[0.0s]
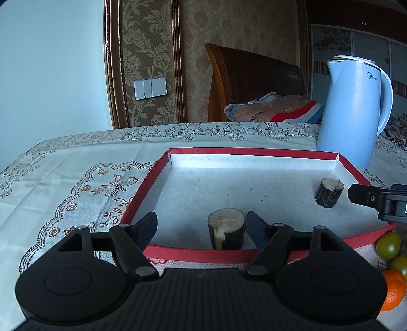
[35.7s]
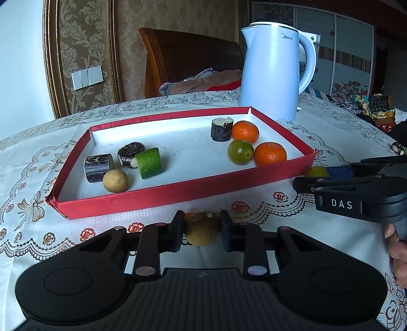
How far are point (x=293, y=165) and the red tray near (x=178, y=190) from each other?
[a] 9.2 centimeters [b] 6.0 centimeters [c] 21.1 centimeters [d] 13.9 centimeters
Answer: d
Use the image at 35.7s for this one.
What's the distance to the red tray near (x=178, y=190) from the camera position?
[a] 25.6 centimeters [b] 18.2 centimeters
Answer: b
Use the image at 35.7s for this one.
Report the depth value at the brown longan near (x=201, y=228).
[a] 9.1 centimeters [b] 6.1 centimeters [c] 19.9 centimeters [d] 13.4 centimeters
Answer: d
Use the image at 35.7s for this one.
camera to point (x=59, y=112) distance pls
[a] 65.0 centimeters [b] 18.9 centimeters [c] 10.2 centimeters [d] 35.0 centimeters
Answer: a
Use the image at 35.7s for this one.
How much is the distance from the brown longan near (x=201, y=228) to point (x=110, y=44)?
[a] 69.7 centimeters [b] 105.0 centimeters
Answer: b
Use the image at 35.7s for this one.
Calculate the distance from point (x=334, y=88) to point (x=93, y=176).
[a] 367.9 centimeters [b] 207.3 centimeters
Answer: a
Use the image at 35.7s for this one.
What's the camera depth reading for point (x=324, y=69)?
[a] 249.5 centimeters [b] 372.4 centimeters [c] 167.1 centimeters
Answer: a
